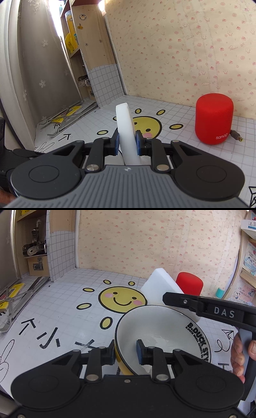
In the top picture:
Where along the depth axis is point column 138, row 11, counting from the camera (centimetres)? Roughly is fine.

Its depth is about 29 centimetres.

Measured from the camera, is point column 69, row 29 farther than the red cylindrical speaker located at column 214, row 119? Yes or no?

yes

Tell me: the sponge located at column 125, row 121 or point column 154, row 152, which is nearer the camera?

Point column 154, row 152 is nearer.

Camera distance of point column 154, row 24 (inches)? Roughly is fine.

Somewhere near 11 inches.

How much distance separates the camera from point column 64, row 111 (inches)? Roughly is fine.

About 21 inches.

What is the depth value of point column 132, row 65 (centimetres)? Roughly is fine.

43 centimetres.

